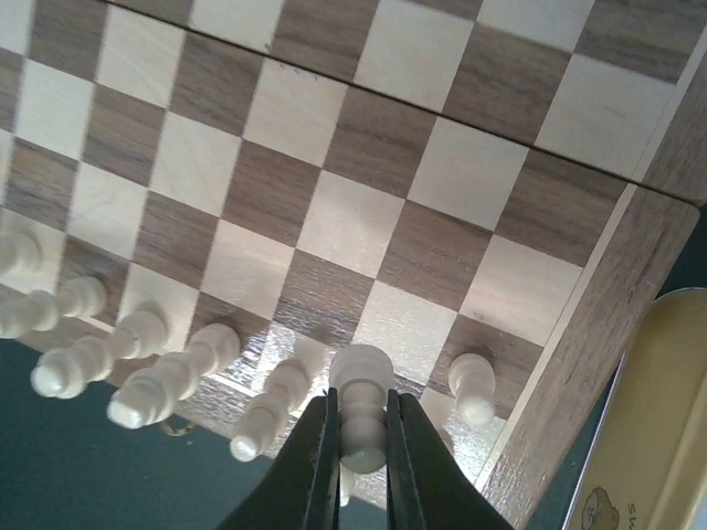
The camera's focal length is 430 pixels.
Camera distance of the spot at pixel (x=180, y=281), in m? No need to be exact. Around 0.17 m.
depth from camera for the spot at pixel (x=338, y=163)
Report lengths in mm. Around 146 mm.
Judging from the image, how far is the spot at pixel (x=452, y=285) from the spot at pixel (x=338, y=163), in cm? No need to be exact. Around 6 cm.
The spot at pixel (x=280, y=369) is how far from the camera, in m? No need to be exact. Around 0.16 m.
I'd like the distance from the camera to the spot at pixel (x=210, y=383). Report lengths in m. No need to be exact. Around 0.17 m.
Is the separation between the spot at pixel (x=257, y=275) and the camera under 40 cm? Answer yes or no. Yes.
